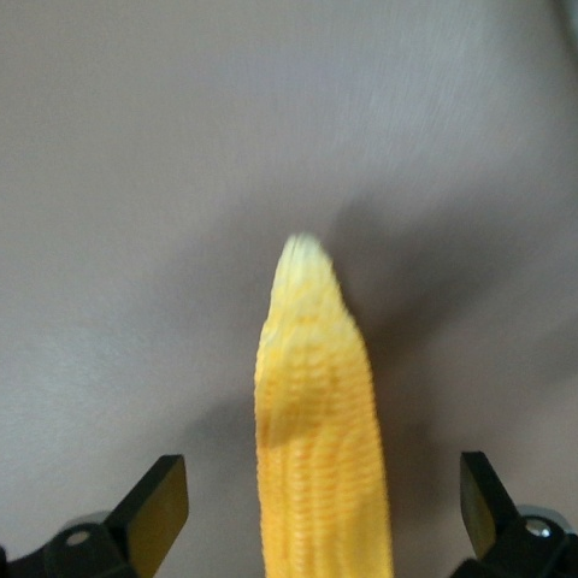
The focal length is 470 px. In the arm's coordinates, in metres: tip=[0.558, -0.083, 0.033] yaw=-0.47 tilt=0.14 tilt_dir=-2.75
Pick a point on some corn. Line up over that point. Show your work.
Corn: at (319, 411)
Where the gripper would land: (325, 458)
Gap right in the picture ≈ -0.002 m
Gap up in the picture ≈ 0.017 m
Picture right, in the arm's axes = (cos(yaw), sin(yaw)) = (cos(-0.47), sin(-0.47)) = (0.892, -0.453)
Picture up, in the arm's axes = (-sin(yaw), cos(yaw)) = (0.453, 0.892)
Move = gap right * picture right + gap up * picture up = -0.002 * (0.892, -0.453) + 0.017 * (0.453, 0.892) = (0.006, 0.016) m
Goal = tip + move = (0.558, -0.083) + (0.006, 0.016) = (0.564, -0.067) m
Distance to move = sqrt(0.006^2 + 0.016^2) = 0.017 m
Lined up before moving (within 0.02 m)? 0.017 < 0.02, so yes
